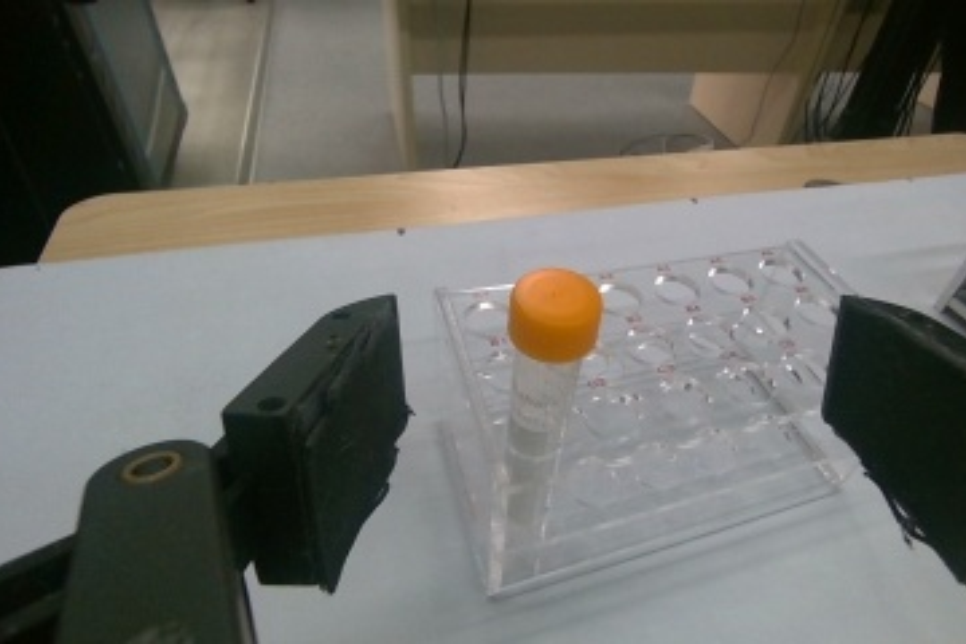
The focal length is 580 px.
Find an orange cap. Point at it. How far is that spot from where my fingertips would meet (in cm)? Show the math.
Where the fingertips would meet: at (608, 355), depth ≈ 11.2 cm
Orange cap: at (556, 301), depth ≈ 12.7 cm
Forward = object depth - fingertip depth = 12.7 - 11.2 = 1.5 cm
Right of the fingertips ≈ -1.0 cm
Down from the fingertips ≈ -1.1 cm
Total distance = √(forward² + right² + down²) = √(1.5² + (-1.0)² + (-1.1)²) = 2.1 cm
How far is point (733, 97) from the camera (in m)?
1.93
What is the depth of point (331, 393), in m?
0.07
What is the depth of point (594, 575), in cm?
20.6
